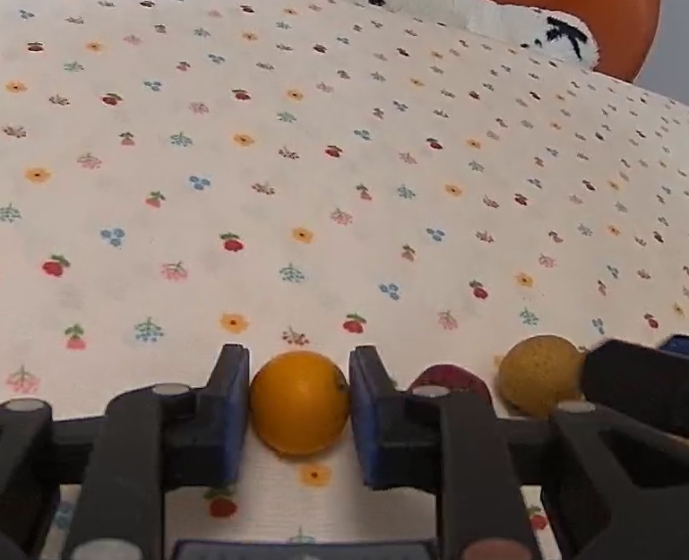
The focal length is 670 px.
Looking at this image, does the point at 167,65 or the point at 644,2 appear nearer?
the point at 167,65

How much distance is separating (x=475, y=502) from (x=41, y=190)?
16.8cm

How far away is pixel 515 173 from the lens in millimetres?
305

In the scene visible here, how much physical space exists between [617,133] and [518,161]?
0.411 ft

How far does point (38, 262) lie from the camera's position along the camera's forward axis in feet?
0.568

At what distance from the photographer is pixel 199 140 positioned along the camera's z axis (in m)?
0.235

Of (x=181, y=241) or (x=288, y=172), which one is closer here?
(x=181, y=241)

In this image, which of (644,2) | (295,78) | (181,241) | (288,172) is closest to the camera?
(181,241)

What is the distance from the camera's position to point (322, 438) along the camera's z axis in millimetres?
157

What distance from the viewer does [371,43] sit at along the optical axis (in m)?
0.345

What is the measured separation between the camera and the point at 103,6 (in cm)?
27.9

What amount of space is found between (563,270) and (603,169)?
4.46 inches

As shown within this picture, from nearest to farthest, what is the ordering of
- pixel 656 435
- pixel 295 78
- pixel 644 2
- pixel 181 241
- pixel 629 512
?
pixel 629 512
pixel 656 435
pixel 181 241
pixel 295 78
pixel 644 2

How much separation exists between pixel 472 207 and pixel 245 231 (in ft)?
0.340

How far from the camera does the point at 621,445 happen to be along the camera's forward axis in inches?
3.61

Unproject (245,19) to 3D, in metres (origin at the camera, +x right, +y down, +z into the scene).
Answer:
(-0.050, -0.131, 0.317)

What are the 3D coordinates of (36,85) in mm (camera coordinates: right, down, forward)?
(-115, -71, 222)

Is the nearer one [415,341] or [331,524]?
[331,524]

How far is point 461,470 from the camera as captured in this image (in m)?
0.083

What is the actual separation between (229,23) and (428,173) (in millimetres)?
126

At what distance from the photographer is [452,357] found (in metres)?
0.209

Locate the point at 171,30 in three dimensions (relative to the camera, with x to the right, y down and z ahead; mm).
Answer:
(-79, -113, 283)
